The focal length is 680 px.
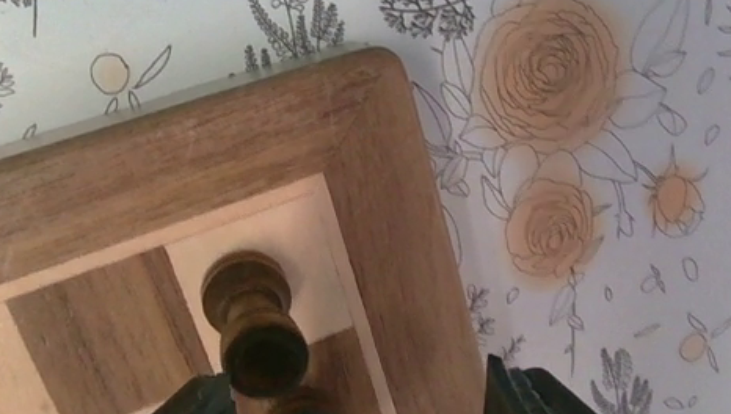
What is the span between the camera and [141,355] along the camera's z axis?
0.436 feet

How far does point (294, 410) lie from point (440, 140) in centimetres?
7.1

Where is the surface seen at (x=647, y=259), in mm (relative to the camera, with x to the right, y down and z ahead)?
(80, 15, 191)

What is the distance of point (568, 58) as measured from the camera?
0.553ft

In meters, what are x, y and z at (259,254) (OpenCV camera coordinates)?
(-0.021, 0.009, 0.134)

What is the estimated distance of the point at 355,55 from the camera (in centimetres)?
13.0

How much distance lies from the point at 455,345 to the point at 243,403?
0.048 m

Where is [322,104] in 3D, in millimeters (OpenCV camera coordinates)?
(-8, -20, 130)

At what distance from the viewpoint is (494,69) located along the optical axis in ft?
0.539

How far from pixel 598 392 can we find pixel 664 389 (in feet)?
0.076

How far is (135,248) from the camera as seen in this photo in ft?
0.417

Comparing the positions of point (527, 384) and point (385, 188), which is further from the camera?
point (385, 188)

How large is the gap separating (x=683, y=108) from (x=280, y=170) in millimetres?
117

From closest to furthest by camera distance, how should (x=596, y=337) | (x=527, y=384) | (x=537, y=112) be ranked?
(x=527, y=384) → (x=537, y=112) → (x=596, y=337)

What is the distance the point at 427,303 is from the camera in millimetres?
148

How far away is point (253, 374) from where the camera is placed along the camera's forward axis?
107 millimetres

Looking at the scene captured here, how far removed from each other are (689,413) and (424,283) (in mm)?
119

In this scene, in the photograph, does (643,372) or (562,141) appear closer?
(562,141)

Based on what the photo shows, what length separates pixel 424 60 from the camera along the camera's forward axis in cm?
15.9

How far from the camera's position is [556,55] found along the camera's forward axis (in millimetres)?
168

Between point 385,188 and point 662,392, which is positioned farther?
point 662,392

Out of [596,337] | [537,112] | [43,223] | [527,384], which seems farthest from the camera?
[596,337]

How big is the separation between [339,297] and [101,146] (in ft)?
0.182
